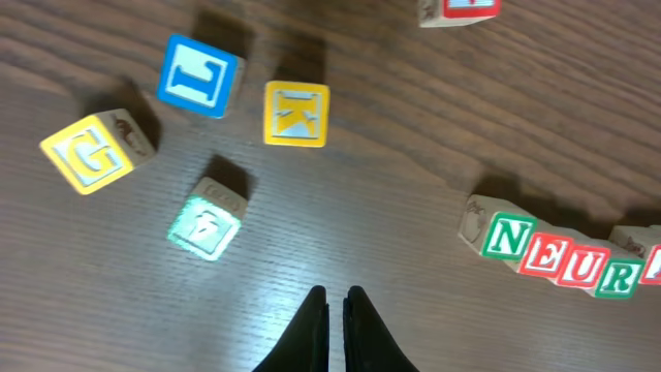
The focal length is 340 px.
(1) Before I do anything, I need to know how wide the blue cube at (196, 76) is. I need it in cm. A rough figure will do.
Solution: 3 cm
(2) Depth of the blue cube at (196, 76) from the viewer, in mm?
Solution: 152 mm
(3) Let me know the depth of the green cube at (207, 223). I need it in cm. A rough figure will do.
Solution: 17 cm
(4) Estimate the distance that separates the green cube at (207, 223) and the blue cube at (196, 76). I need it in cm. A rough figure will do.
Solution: 7 cm
